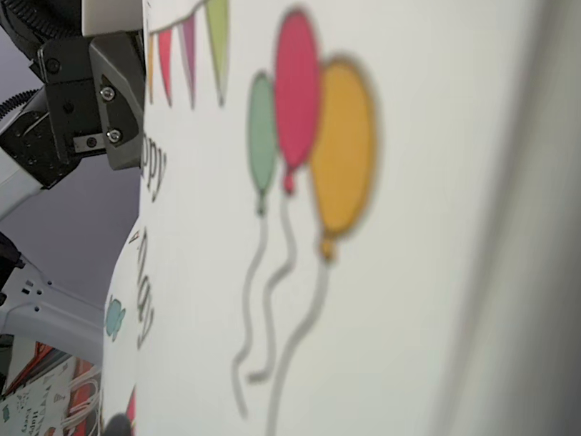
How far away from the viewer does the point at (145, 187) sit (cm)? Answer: It's 12.7 cm away.
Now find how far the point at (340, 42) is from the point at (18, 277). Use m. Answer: It comes to 0.534 m.
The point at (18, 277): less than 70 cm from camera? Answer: Yes.
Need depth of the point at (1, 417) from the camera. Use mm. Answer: Roughly 903 mm from the viewpoint.
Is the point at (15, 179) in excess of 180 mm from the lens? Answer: Yes.
